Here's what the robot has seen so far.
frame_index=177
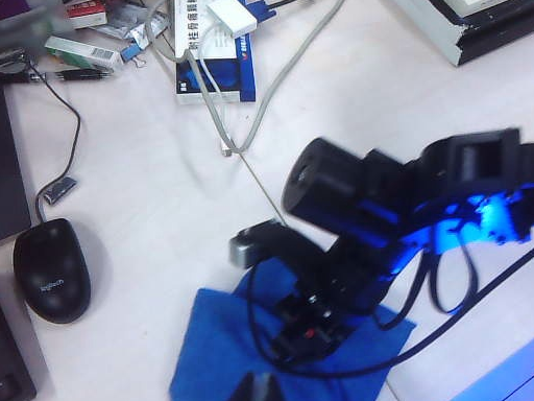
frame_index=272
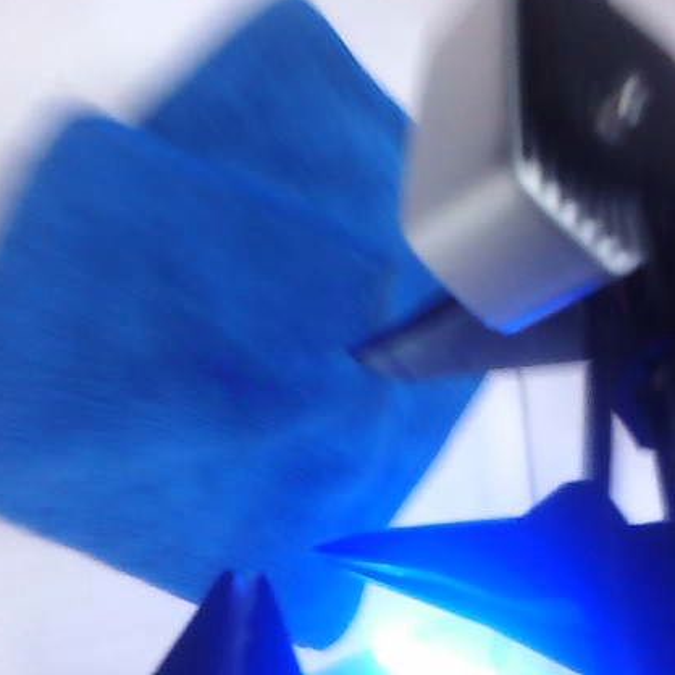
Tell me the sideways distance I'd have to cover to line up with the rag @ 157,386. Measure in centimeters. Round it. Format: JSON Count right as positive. {"right_cm": -4}
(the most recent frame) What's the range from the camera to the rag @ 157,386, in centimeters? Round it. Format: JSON {"value_cm": 22}
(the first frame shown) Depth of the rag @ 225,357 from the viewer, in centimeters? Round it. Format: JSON {"value_cm": 44}
